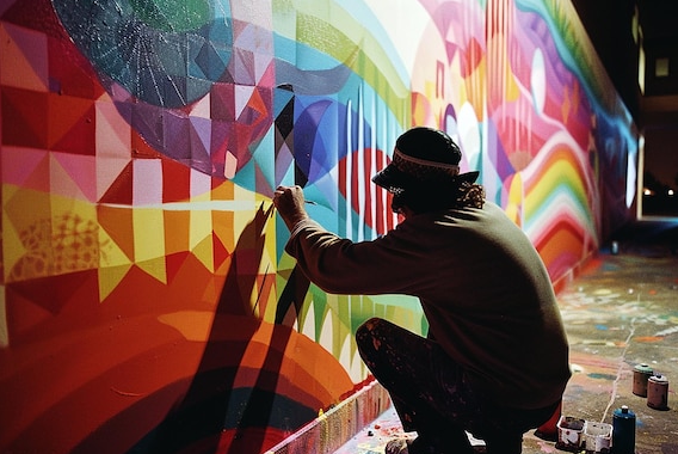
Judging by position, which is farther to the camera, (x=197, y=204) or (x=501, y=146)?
(x=501, y=146)

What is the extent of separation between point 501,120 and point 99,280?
471 centimetres

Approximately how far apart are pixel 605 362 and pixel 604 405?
1.01 metres

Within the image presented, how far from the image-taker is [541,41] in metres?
7.04

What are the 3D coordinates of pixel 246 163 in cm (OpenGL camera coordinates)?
(-37, 26, -222)

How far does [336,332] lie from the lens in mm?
2853

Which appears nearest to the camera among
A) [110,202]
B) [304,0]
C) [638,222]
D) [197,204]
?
[110,202]

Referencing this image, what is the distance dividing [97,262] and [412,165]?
1.21 meters

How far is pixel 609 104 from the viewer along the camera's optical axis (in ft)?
45.7

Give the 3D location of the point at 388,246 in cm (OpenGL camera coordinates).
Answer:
(19, -8, -210)

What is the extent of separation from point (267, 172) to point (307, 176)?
0.99ft

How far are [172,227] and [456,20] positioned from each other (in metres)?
3.22

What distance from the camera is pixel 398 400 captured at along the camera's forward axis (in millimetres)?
2476

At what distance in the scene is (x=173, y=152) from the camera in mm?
1890

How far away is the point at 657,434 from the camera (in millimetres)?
2989

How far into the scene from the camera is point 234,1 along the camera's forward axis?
6.99ft

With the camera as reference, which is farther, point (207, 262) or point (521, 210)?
point (521, 210)

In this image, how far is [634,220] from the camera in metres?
22.6

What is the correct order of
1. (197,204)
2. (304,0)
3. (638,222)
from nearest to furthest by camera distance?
(197,204) < (304,0) < (638,222)

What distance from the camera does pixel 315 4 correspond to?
2.58 m

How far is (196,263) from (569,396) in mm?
2816

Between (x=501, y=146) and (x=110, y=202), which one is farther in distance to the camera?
(x=501, y=146)

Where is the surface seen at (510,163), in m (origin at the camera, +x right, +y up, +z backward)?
(1.84, 0.68, -5.83)
